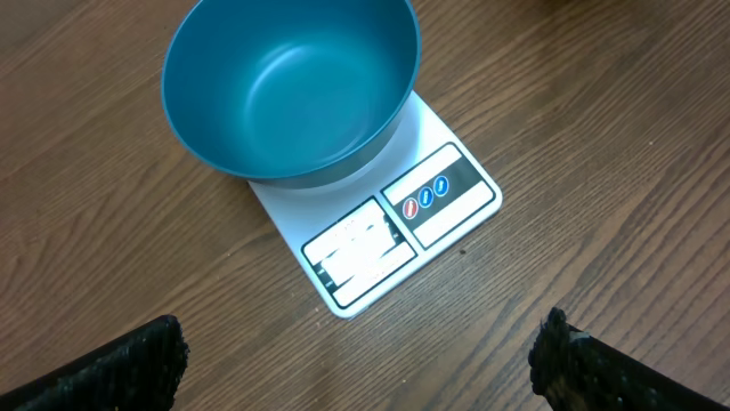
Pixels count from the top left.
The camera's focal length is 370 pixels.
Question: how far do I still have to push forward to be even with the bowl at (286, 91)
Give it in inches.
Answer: Around 9.3 in

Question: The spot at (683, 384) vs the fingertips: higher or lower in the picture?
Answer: Lower

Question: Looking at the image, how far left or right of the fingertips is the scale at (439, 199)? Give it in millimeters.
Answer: 55 mm to the right

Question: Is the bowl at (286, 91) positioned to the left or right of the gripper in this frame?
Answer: Left

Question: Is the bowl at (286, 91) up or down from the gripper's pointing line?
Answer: Up

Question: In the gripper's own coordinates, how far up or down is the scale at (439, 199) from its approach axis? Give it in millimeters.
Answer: 44 mm down

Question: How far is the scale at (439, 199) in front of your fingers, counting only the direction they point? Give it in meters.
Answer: Around 0.179 m

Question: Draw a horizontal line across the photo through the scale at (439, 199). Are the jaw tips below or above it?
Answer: Below

